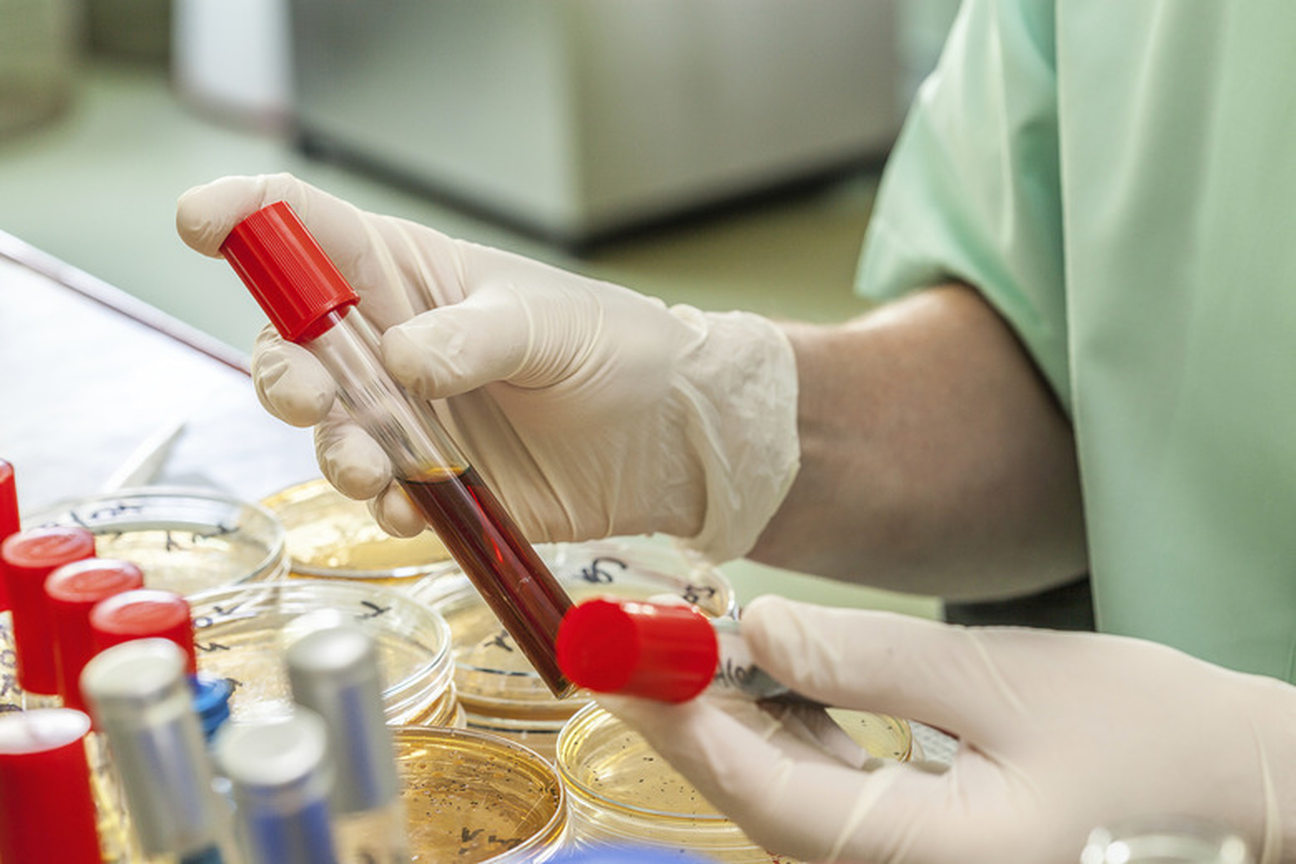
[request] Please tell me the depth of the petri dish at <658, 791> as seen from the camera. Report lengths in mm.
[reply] 555 mm, roughly.
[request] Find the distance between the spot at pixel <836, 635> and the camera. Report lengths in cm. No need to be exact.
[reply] That's 52 cm.
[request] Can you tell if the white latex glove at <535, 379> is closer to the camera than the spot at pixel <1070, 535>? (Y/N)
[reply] Y
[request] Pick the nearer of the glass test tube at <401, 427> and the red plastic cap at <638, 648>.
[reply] That would be the red plastic cap.
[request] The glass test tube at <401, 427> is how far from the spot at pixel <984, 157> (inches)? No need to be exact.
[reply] About 12 in.
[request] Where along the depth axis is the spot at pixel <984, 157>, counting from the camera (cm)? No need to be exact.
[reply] Roughly 82 cm from the viewpoint.
